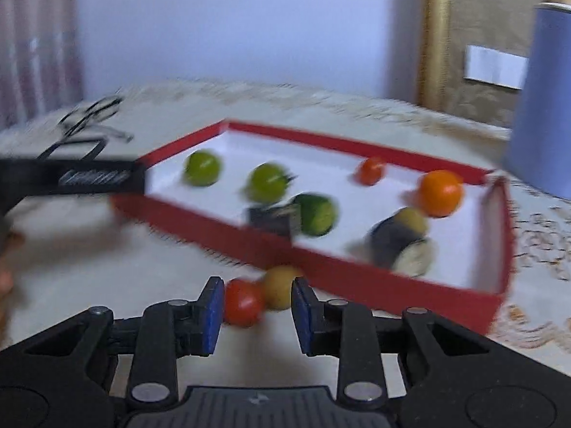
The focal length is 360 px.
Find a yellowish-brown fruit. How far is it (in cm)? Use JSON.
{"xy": [280, 287], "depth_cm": 19.8}
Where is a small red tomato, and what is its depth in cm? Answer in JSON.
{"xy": [244, 303], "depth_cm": 18.9}
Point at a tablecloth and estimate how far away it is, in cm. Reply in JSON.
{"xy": [78, 264], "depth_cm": 24.0}
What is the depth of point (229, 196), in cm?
32.7
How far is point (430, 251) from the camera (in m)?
0.213
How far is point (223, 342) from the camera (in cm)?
18.4
